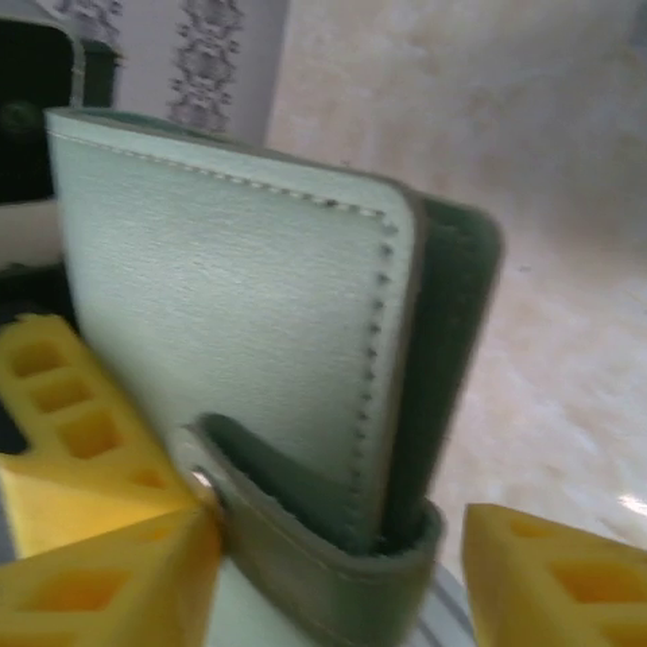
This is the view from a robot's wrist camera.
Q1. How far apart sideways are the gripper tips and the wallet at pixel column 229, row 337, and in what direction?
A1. left: 17 mm

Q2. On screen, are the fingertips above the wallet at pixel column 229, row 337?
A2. no

